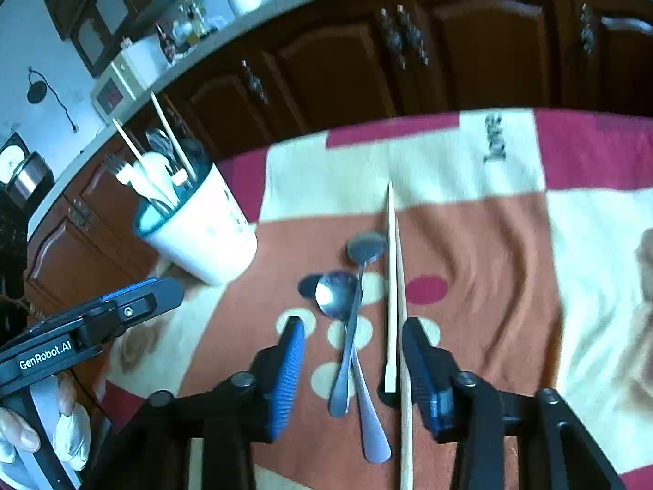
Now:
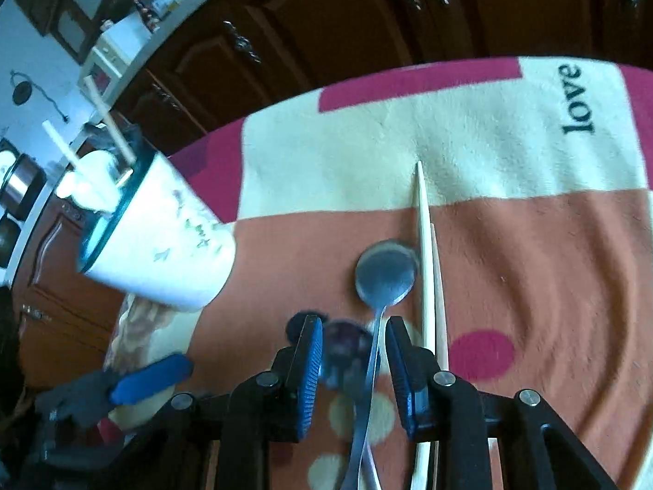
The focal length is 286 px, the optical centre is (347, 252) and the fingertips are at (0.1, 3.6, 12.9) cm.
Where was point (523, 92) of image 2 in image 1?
[459, 136]
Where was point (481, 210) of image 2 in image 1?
[427, 211]
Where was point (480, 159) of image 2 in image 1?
[428, 180]
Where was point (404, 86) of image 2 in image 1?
[383, 135]
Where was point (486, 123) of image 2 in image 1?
[434, 157]
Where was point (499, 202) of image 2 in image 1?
[438, 206]
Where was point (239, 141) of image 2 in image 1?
[264, 165]
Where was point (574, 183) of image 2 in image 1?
[488, 191]
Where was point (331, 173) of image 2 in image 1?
[330, 191]
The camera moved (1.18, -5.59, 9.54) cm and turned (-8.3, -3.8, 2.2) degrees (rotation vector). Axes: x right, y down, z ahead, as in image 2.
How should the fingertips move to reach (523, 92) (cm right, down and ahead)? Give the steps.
Match in image 1: (459, 136)
Lens distortion: too large to triangulate
Estimated depth ~ 13.8 cm
Right of the camera ~ 11.4 cm
Down from the camera ~ -10.5 cm
From the fingertips = (right, down, depth) - fingertips = (11.4, -10.5, 13.8) - (0.1, 3.6, 12.9) = (11.3, -14.1, 0.9) cm
Between the fingers? no
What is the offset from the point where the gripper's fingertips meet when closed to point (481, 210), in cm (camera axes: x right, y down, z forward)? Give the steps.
Match in image 1: (427, 211)
Lens distortion: small
Without the rotation = (427, 211) rotated by (8.3, 3.8, -2.2) degrees = (448, 162)
Shift in y = 162 - 210 = -48 px
Pixels from centre = 162 - 252 = -90 px
Depth = (focal length * move down - pixels from centre * move ahead) / shift = (286 * (-5.59) - (-90) * 9.54) / (-48) = (-1598.74 - (-858.6)) / (-48) = -740.14 / (-48) = 15.4 cm
Right of the camera ~ 7.9 cm
Down from the camera ~ -2.5 cm
From the fingertips = (right, down, depth) - fingertips = (7.9, -2.5, 15.4) - (0.1, 3.6, 12.9) = (7.8, -6.1, 2.5) cm
Between the fingers? no
